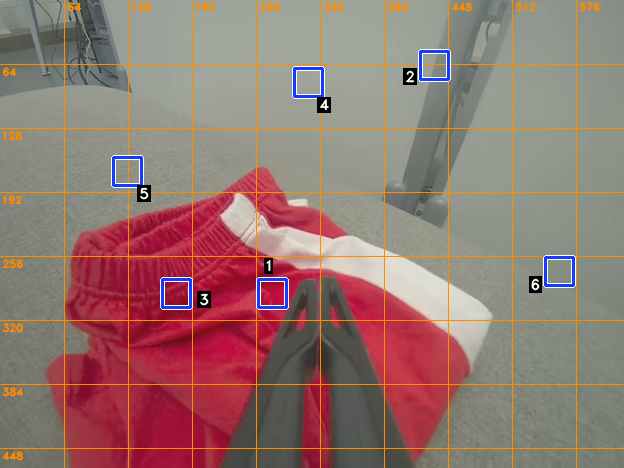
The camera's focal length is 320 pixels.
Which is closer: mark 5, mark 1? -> mark 1
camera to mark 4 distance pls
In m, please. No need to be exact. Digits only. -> 0.60
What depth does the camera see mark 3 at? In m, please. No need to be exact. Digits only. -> 0.13
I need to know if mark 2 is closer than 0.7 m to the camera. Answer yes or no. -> Yes
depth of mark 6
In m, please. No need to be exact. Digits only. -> 0.45
